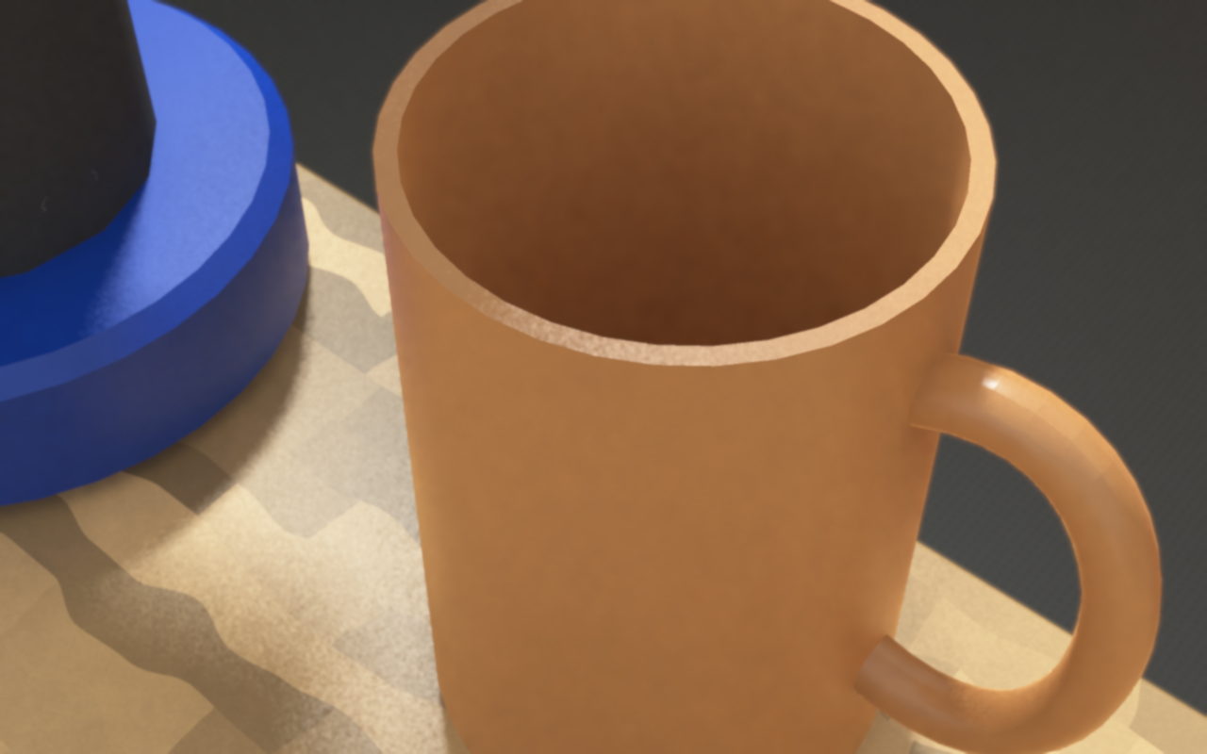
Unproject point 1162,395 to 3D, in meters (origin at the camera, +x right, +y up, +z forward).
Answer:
(0.498, -0.016, 1.571)

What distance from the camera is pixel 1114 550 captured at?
214 mm

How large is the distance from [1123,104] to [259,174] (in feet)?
5.407

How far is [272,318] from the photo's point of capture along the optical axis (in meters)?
0.340

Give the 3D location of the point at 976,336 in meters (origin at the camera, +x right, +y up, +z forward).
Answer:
(0.343, 0.037, 1.619)

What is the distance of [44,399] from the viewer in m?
0.304

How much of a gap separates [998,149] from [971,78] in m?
0.115

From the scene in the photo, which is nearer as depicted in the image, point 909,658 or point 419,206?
point 419,206

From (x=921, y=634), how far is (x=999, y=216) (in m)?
1.475

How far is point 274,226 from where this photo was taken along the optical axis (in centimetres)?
33.1

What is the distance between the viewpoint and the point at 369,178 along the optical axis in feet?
5.786

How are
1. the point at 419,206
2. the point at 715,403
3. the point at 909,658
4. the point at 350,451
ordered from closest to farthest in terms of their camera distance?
the point at 715,403, the point at 419,206, the point at 909,658, the point at 350,451

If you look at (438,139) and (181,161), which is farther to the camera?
(181,161)

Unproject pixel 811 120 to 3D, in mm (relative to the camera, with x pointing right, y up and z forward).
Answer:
(30, 38, 258)

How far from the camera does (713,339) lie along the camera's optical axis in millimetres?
300

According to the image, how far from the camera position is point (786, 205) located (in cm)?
27.2

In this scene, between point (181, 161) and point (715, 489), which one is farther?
point (181, 161)

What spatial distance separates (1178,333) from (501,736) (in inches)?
57.40

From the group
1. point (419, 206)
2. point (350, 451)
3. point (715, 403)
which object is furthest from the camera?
point (350, 451)

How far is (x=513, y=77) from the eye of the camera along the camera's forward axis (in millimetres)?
250

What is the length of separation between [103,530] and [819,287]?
139 mm

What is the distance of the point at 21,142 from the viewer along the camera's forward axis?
299mm

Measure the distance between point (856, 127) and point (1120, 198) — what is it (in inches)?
61.98
